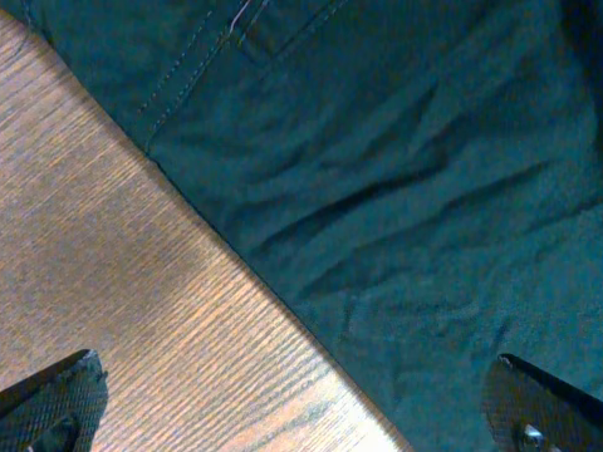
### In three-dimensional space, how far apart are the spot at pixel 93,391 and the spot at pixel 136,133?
about 12.3 centimetres

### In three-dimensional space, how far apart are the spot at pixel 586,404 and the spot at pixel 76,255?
about 17.9 centimetres

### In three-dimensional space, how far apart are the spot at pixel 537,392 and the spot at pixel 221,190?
about 14.4 centimetres

